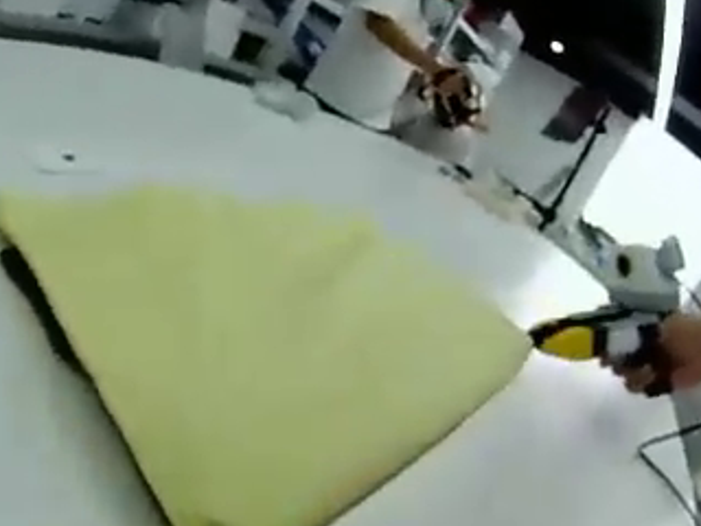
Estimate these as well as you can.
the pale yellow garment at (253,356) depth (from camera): 7.1 inches
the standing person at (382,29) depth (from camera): 53.1 inches
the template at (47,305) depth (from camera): 6.2 inches
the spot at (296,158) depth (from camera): 23.1 inches
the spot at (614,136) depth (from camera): 193.1 inches
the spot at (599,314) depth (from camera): 16.1 inches
